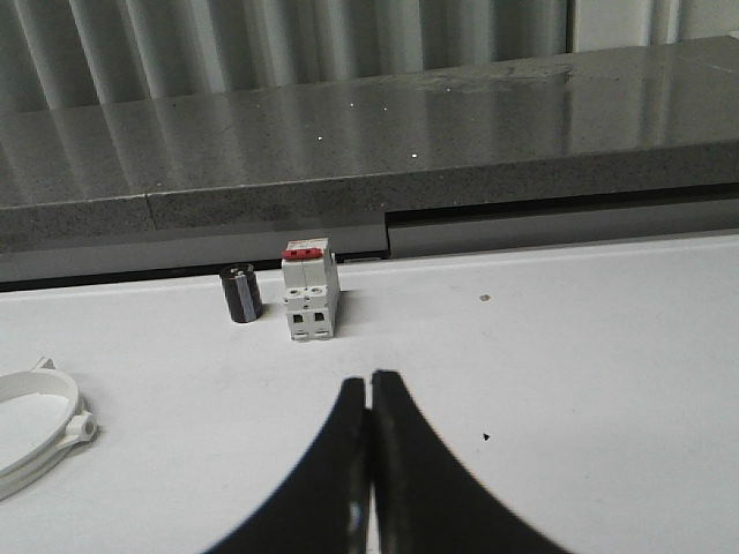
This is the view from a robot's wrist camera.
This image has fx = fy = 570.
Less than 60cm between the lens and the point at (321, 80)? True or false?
False
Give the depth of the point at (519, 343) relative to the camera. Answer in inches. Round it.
17in
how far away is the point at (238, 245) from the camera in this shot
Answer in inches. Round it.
23in
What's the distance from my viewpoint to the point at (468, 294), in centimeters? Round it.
50cm
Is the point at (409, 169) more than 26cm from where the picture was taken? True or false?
True
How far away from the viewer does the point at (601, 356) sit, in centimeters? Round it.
41cm
